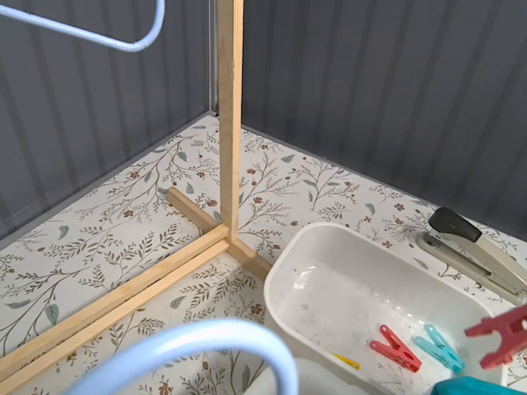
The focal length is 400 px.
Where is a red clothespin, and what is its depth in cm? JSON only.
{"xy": [512, 326], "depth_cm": 20.1}
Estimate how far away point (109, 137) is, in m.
0.676
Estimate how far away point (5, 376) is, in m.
0.391
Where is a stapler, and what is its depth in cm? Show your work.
Position in the image: (453, 240)
Opposite edges: (466, 275), (490, 239)
Apparent size = sqrt((490 - 466)**2 + (275 - 239)**2) = 43 px
True size ~ 5.6 cm
Depth = focal length * true size / apparent size = 400 * 5.6 / 43 = 52.1 cm
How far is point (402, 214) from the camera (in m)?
0.649
